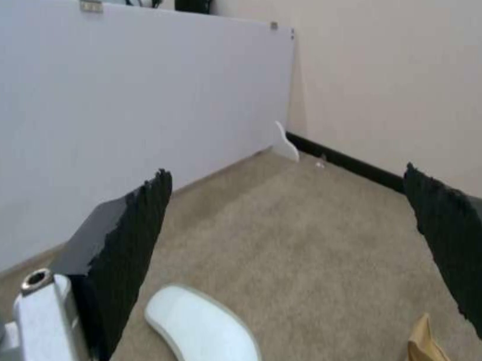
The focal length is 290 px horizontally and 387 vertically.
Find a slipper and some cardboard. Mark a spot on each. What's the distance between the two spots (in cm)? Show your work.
Slipper: pixel (202, 328), depth ≈ 52.3 cm
Cardboard: pixel (426, 346), depth ≈ 49.4 cm
Offset in the image plane ≈ 39.6 cm
Depth offset = 52.3 − 49.4 = 2.9 cm
Straight-line distance = √(offset in the image plane² + depth offset²) = √(39.6² + 2.9²) = 39.7 cm
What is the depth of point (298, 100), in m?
1.37
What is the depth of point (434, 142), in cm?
106.4
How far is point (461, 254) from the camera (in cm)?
9.3
